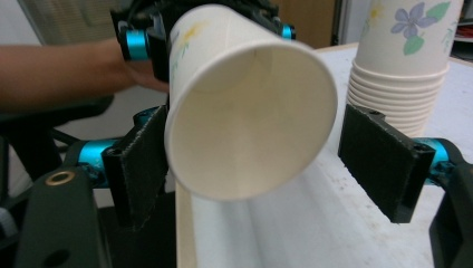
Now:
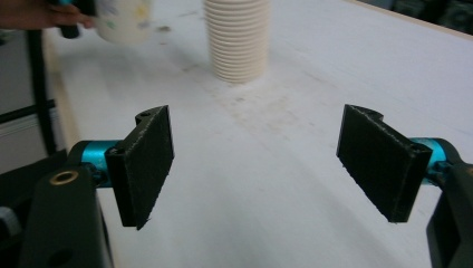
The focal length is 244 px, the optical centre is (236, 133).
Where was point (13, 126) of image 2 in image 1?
hidden
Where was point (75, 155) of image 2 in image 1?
on the gripper
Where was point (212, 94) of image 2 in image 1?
[339, 185]
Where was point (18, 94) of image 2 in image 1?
hidden
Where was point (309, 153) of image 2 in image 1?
out of view
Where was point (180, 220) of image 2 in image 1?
out of view
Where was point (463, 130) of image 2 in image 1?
out of view
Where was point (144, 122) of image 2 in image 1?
on the gripper
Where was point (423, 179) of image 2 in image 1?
on the gripper
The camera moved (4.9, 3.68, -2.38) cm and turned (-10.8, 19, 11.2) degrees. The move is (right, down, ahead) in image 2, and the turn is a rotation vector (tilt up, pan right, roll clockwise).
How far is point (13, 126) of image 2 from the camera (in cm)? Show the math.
Match in image 1: hidden, so can't triangulate
Depth by eye ≈ 129.9 cm
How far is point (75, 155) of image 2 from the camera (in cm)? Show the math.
Match in image 1: it moves with the camera, so can't triangulate
Depth by eye ≈ 8.1 cm
